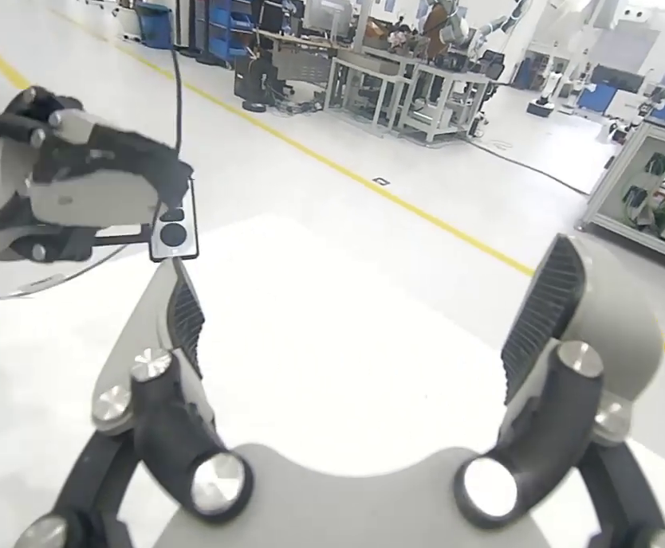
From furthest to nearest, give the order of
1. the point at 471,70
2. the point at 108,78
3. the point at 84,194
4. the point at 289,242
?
the point at 471,70
the point at 108,78
the point at 289,242
the point at 84,194

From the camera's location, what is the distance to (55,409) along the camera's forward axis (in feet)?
1.45

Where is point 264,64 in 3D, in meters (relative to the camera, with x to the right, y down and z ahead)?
(-0.736, -2.309, 3.682)

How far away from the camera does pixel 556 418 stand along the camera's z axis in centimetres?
6.5

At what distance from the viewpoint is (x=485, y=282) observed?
6.625ft

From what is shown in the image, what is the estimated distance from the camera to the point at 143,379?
0.08 meters

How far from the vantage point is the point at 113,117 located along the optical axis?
2.78 metres

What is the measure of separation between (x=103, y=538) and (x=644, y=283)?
10.179 ft

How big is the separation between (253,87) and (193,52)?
6.062 ft

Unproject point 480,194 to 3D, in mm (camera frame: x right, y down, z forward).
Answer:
(1345, -729, 3055)

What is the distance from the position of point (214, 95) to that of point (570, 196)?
4.00 meters

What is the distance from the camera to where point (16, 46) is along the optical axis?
11.818 feet

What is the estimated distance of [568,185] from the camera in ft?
12.29

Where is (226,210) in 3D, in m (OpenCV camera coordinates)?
(-0.613, -0.385, 2.096)

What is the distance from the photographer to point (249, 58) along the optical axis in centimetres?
365.5

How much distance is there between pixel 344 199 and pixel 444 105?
2.25 m

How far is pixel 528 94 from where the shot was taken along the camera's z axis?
6063 millimetres

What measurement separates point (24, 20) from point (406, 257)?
18.672 ft

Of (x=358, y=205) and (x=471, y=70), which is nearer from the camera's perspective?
(x=358, y=205)

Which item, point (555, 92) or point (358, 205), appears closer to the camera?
point (358, 205)

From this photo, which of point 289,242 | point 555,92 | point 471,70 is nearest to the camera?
point 289,242

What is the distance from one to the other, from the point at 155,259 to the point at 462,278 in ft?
6.42

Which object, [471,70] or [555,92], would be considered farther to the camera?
[555,92]
